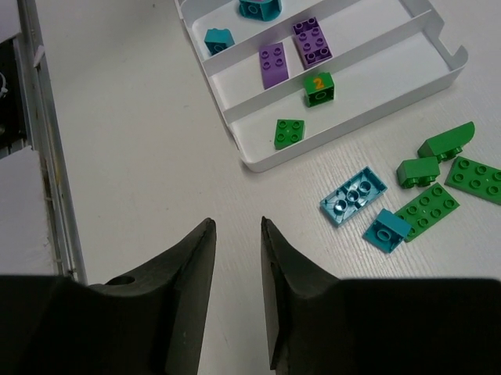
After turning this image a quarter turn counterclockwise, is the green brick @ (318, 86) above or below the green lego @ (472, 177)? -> below
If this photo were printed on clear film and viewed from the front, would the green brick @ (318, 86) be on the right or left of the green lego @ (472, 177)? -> left
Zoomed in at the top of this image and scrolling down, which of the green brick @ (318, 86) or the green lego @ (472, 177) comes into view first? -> the green brick
